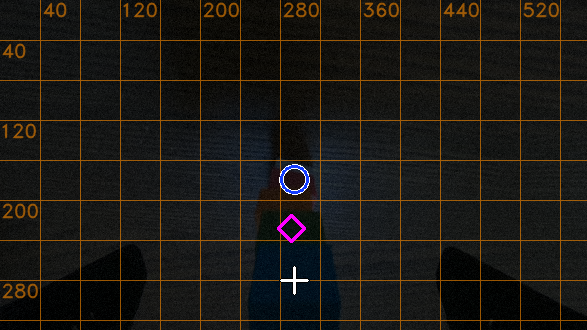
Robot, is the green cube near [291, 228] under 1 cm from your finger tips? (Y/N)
N
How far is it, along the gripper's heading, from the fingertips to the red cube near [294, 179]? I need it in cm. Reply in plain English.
Still 7.8 cm.
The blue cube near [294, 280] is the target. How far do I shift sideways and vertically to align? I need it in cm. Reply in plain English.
Go 0.0 cm right and 0.8 cm down.
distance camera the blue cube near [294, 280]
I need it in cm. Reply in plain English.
Close to 10.2 cm.
